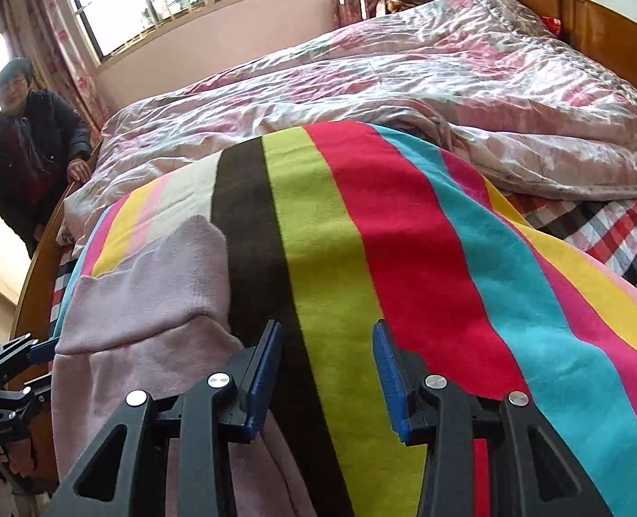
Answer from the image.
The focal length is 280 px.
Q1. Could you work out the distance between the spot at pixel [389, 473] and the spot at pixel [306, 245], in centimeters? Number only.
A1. 12.1

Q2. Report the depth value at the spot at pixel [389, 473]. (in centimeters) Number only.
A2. 9.1

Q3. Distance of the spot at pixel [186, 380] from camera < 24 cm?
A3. Yes

